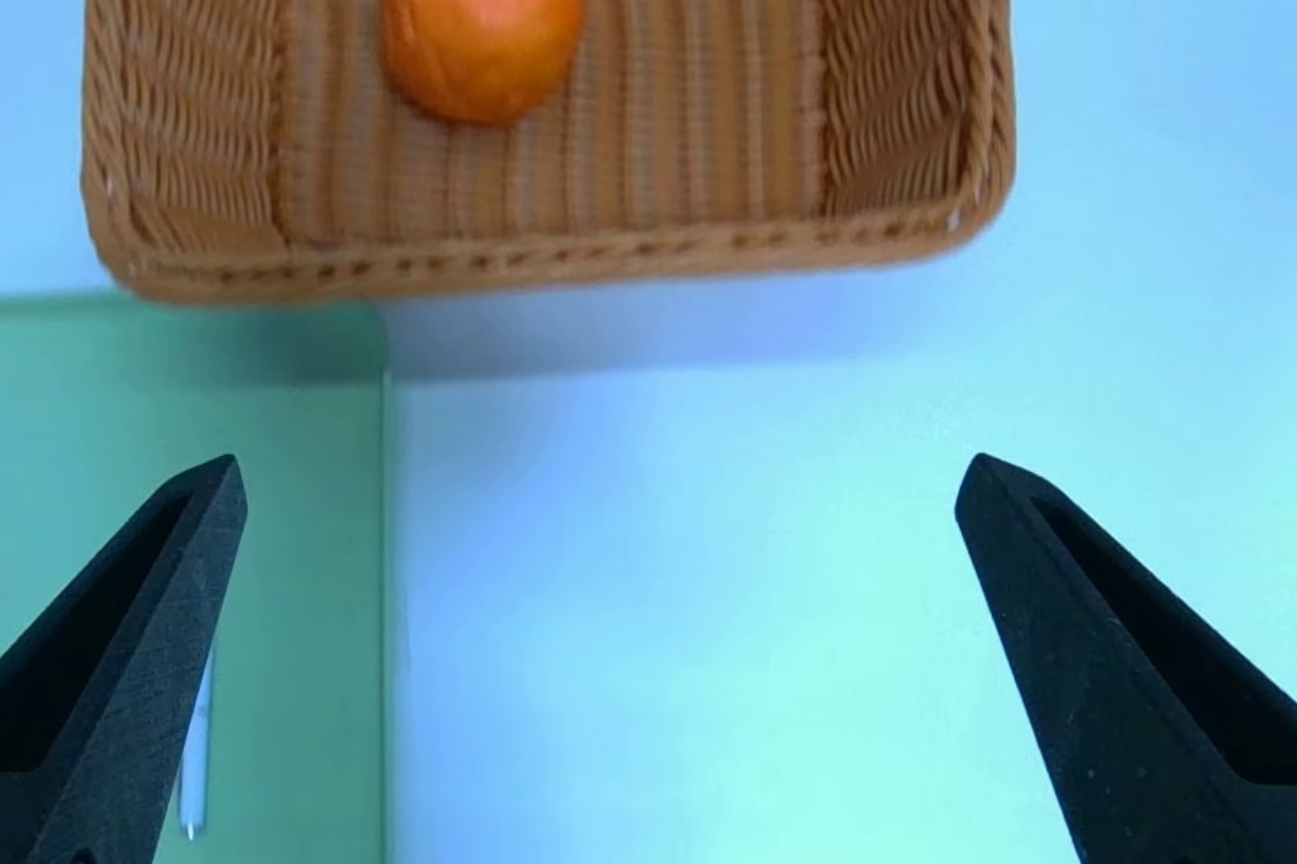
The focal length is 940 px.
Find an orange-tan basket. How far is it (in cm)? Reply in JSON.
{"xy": [770, 135], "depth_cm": 36.7}
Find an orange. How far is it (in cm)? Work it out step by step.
Pixel: (474, 52)
Edge pixels: (384, 62), (572, 62)
Size in the image = 572 - 384 = 188 px
True size ≈ 6.9 cm
Distance from the camera = focal length × true size / size in the image = 940 × 6.9 / 188 = 34.5 cm
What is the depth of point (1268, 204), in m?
0.363
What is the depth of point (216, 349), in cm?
38.9
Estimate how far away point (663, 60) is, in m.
0.376
